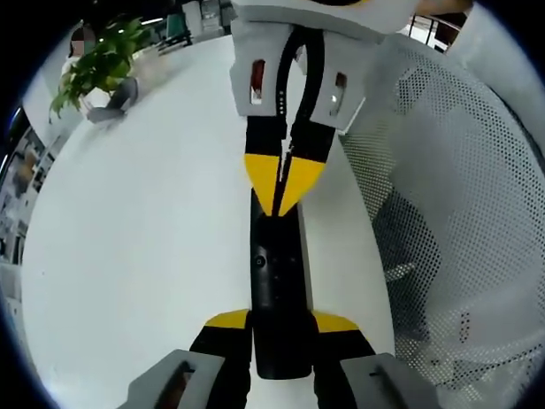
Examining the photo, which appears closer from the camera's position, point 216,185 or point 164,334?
point 164,334

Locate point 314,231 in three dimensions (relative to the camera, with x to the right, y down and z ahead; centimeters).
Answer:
(3.5, 2.2, 15.0)

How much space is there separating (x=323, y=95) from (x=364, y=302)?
5.69 inches

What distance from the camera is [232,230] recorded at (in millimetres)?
157

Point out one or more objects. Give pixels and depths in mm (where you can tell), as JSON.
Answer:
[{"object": "slim black remote control", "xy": [278, 291], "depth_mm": 109}, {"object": "white worktop", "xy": [142, 256], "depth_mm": 149}, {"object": "potted green plant", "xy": [97, 65]}]

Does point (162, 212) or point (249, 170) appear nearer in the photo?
point (249, 170)

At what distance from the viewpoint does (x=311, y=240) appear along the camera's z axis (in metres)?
0.146

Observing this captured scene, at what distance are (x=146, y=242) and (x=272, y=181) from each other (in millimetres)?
144

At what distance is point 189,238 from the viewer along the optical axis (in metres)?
0.155

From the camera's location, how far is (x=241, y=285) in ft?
0.437

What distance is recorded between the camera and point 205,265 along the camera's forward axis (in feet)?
0.468

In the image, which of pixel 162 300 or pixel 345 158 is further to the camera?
pixel 345 158

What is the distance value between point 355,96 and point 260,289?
130 mm

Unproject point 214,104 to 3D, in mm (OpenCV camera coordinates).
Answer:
(-97, -165, 267)

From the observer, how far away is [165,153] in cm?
21.8

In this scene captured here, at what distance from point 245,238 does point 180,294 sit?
7.5 centimetres

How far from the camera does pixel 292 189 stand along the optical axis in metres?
0.116

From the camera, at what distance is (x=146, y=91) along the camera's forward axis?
0.375 m
